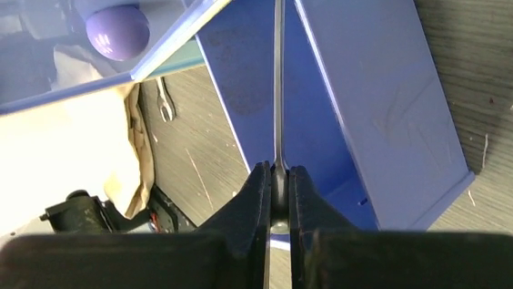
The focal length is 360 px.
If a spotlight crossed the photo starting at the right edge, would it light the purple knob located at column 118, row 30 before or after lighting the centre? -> after
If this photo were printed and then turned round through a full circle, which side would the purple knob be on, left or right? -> left
